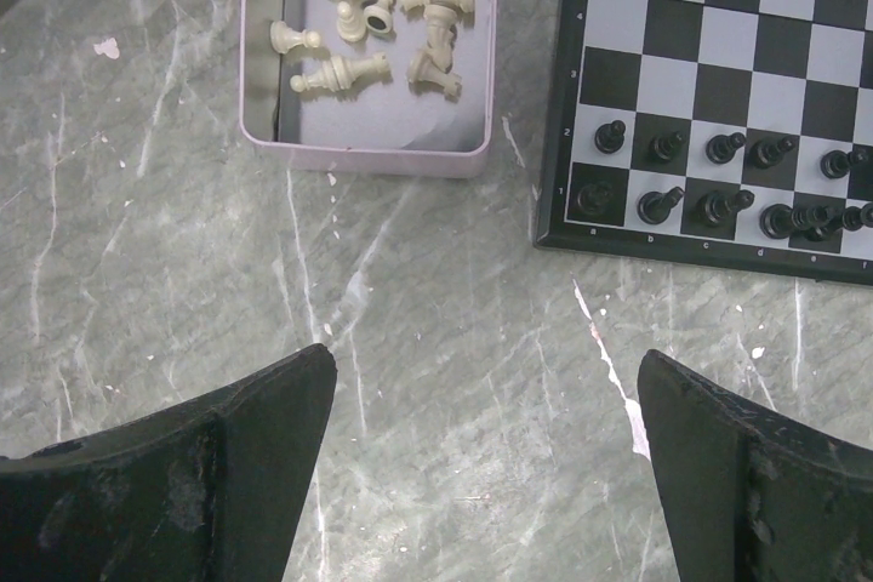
Q: How much more forward travel do the fingers need to be level with the black pawn at <655, 206>? Use millimetres. Number only.
A: 123
Q: Relative to the TCP, is the black pawn at <655, 206> off to the right?
A: yep
